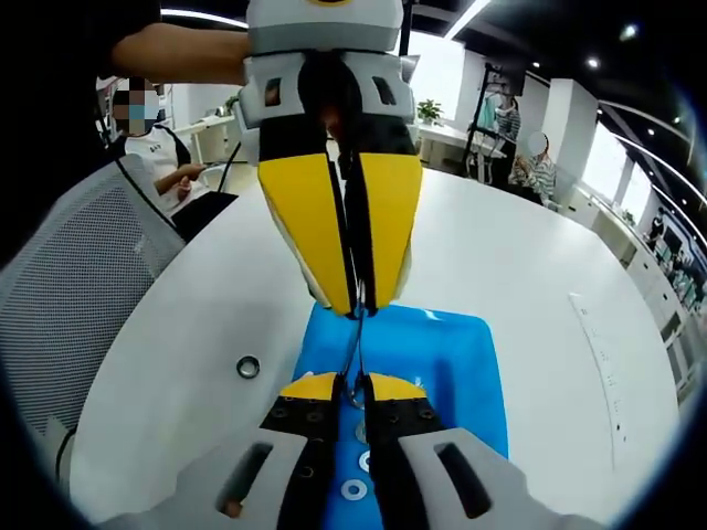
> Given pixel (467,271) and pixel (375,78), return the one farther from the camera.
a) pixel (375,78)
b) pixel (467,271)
b)
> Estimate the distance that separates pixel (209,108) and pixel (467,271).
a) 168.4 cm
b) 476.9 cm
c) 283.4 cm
b)
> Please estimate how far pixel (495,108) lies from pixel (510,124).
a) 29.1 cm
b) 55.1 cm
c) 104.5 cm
a)
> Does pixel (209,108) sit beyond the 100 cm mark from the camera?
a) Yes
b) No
a)
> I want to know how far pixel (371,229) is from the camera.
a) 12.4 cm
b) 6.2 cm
b)
